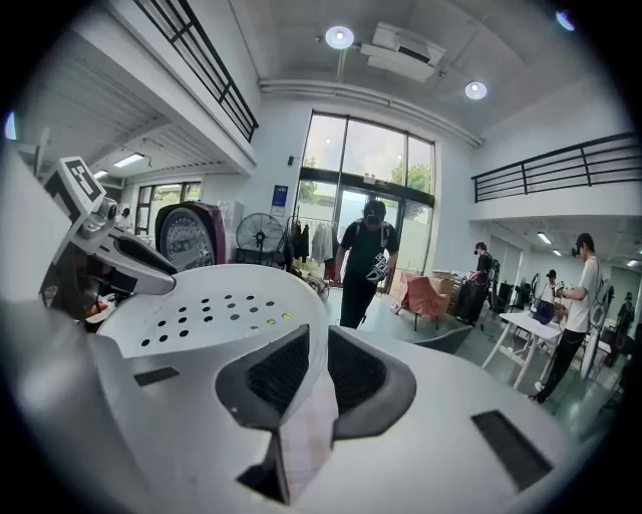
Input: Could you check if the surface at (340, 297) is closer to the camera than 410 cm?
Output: Yes
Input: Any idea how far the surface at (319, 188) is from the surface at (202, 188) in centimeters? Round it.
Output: 288 cm
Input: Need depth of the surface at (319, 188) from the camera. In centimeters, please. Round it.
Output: 329 cm
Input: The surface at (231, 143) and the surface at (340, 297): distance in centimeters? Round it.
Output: 351 cm
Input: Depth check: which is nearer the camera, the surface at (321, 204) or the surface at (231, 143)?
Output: The surface at (231, 143)
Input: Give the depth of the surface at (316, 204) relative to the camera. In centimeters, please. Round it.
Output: 334 cm
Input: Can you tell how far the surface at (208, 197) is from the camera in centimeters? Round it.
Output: 300 cm
